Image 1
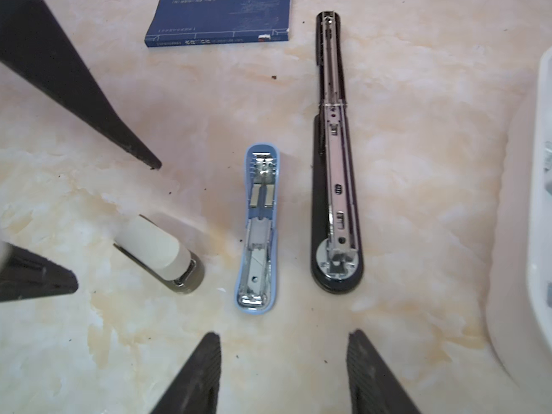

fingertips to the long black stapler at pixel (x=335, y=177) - 13 centimeters.
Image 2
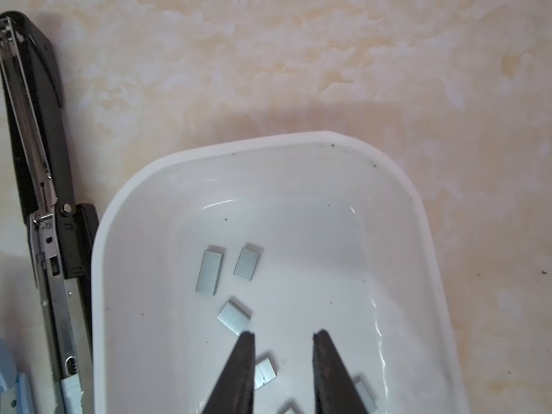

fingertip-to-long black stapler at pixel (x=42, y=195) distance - 18 centimeters.
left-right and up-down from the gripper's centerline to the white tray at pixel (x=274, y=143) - Left: 0 centimeters, up: 4 centimeters.
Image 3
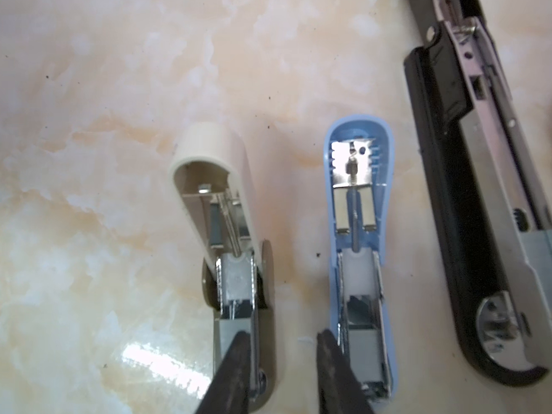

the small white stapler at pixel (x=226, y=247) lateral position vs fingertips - Left: 2 centimeters.
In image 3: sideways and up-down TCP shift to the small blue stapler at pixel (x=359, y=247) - Right: 3 centimeters, up: 1 centimeter.
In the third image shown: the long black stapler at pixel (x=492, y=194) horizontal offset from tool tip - Right: 9 centimeters.
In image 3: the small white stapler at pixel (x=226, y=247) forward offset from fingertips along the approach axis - 3 centimeters.
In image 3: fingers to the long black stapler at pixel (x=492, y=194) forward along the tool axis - 4 centimeters.
